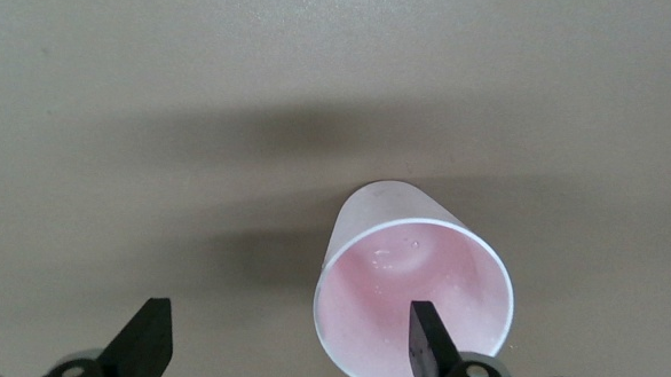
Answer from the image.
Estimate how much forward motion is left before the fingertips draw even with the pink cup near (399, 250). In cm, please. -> 7.6 centimetres
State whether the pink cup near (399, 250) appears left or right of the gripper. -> right
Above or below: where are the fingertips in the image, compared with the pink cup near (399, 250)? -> below
